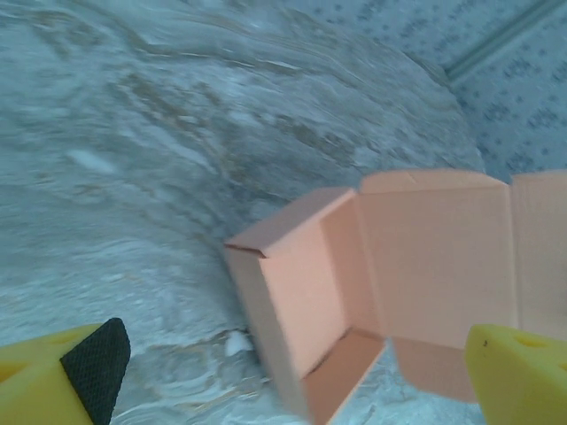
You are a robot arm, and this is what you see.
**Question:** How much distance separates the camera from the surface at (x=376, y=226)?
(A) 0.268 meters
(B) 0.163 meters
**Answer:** (A)

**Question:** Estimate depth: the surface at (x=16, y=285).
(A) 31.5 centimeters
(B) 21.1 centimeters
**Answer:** (B)

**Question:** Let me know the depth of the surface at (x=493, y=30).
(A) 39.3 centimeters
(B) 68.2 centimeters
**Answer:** (B)

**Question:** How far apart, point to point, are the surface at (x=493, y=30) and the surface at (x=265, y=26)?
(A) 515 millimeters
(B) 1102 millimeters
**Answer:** (A)

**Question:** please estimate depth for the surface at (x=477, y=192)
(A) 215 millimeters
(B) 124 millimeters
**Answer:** (A)

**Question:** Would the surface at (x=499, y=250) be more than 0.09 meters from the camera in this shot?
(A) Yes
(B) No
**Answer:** (A)

